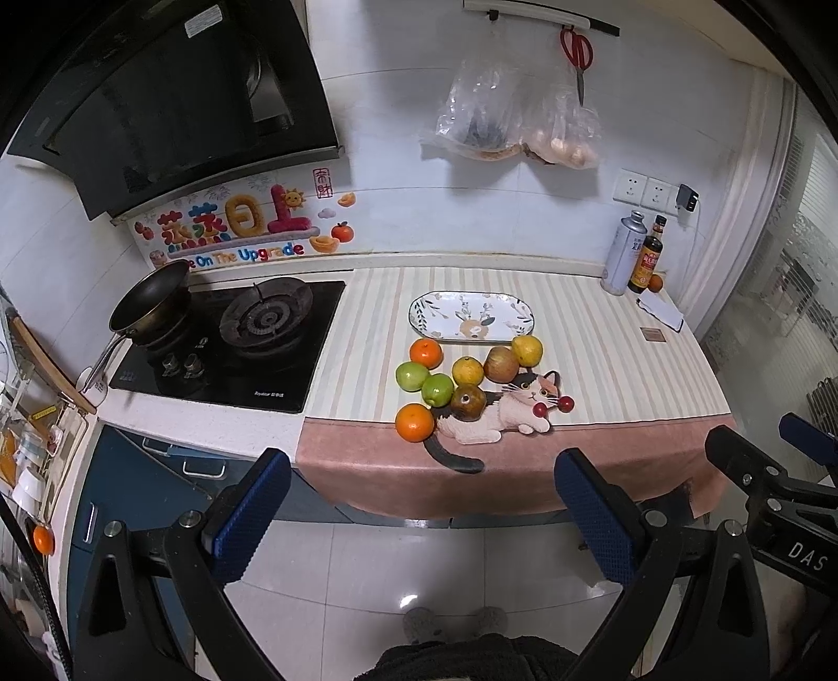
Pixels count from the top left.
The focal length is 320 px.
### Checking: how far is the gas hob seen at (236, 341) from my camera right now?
65.6 cm.

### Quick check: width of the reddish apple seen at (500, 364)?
6.6 cm.

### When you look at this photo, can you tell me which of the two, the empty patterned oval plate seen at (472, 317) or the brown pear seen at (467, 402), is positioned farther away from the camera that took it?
The empty patterned oval plate.

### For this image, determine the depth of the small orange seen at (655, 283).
76.6 cm.

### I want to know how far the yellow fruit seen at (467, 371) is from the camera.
57.8 cm.

